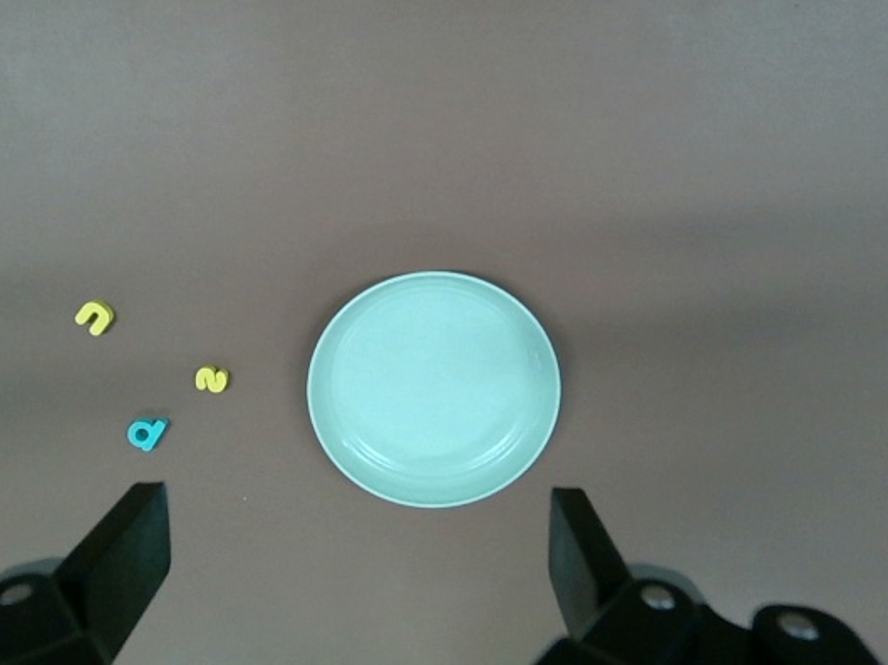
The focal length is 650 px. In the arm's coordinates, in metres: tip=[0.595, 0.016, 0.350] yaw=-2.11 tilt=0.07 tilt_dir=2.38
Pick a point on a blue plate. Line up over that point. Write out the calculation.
Blue plate: at (434, 376)
Going straight down, the gripper lands at: (396, 258)
Gap right in the picture ≈ 0.030 m
Gap up in the picture ≈ -0.096 m
Picture right, in the arm's axes = (cos(yaw), sin(yaw)) = (cos(-2.11), sin(-2.11)) = (-0.513, -0.858)
Picture up, in the arm's axes = (-sin(yaw), cos(yaw)) = (0.858, -0.513)
Move = gap right × picture right + gap up × picture up = 0.030 × (-0.513, -0.858) + (-0.096) × (0.858, -0.513) = (-0.098, 0.024) m
New position = tip + move = (0.595, 0.016) + (-0.098, 0.024) = (0.497, 0.040) m
Distance to move = √((-0.098)² + 0.024²) = 0.101 m
Lined up before the move (within 0.02 m)? 0.101 ≥ 0.02, so no
